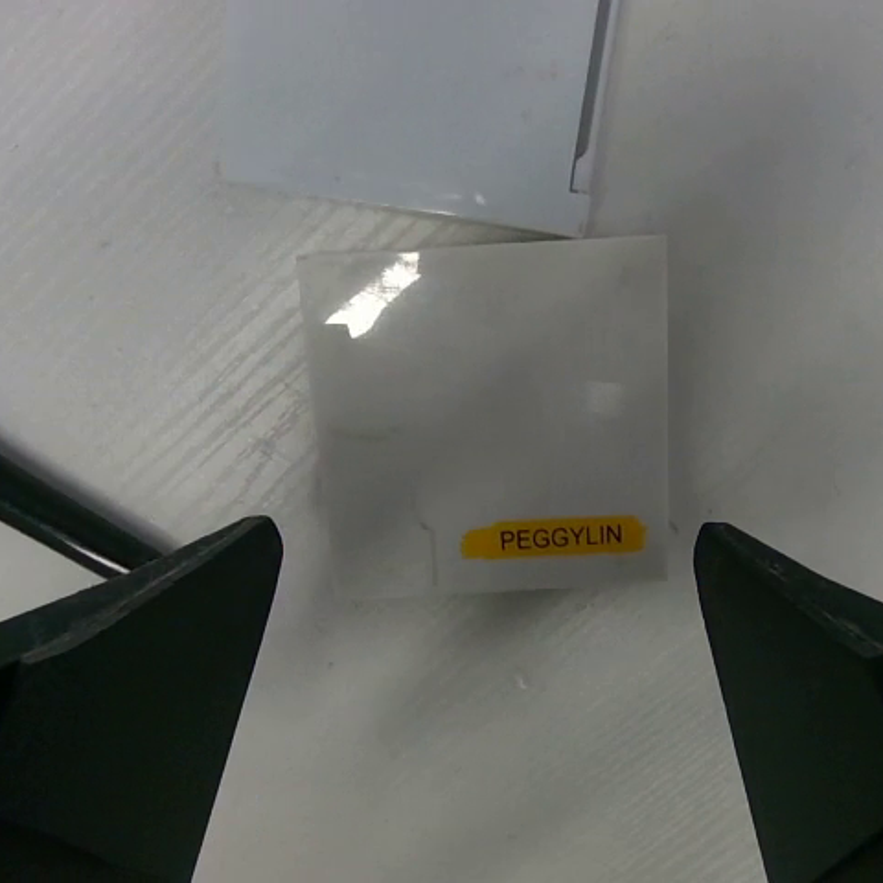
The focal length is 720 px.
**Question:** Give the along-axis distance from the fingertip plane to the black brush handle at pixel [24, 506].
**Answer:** 0.008 metres

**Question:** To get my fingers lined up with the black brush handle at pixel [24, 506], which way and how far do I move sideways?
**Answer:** 0.102 metres to the left

